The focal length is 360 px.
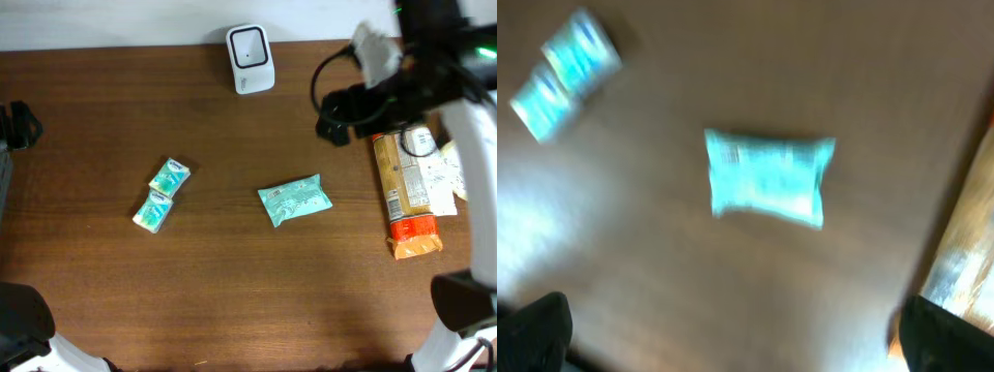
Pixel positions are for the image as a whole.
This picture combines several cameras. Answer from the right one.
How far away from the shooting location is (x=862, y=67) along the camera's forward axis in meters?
0.36

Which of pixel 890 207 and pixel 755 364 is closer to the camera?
pixel 890 207

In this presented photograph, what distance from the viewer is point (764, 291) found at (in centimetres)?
40.2

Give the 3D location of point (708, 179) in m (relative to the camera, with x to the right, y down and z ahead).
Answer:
(-0.043, -0.008, 0.406)

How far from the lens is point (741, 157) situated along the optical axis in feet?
1.21

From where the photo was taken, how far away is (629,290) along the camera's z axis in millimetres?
444

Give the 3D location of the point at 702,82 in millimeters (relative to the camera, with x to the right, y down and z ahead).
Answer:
(-48, -117, 397)

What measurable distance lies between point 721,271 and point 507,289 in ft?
1.07

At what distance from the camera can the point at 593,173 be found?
1.444ft

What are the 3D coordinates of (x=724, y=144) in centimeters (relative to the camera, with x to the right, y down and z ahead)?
(-2.2, -4.4, 37.5)

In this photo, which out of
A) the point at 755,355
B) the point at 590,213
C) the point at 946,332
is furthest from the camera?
the point at 590,213

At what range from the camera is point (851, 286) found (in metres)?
0.38

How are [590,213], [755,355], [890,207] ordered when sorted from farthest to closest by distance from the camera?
[590,213] → [755,355] → [890,207]

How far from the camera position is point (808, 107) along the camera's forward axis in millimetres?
373

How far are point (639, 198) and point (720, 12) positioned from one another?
0.23 meters

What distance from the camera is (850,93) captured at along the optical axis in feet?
1.19

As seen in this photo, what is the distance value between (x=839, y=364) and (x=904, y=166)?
22.4 cm

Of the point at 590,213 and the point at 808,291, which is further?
the point at 590,213

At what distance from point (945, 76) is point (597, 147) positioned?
0.39 metres

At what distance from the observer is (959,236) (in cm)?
32.6

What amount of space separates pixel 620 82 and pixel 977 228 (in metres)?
0.40

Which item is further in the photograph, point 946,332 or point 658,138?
point 658,138

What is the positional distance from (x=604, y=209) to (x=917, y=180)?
0.36 m
